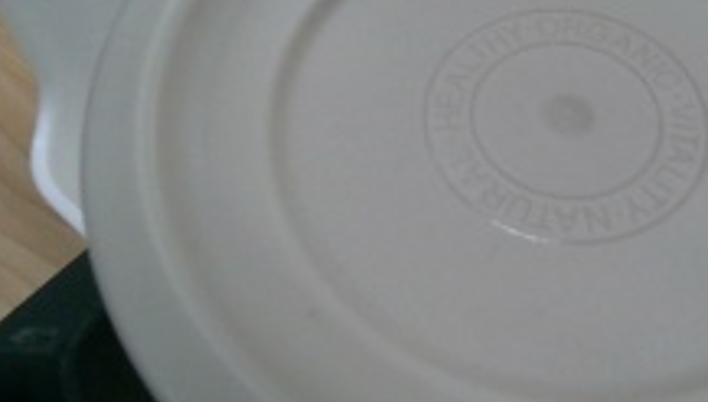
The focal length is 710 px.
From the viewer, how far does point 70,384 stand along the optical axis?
0.071 meters

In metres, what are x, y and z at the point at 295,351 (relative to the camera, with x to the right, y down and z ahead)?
(-0.005, 0.014, 0.066)

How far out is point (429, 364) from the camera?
6.6 centimetres

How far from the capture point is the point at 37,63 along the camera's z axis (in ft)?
0.542

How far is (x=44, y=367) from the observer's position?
0.229 ft

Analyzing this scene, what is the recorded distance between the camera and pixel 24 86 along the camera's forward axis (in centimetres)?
25.8

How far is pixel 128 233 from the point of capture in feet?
0.229

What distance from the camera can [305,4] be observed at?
8.4 cm

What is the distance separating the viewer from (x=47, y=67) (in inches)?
6.58

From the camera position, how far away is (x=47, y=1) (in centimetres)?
16.0
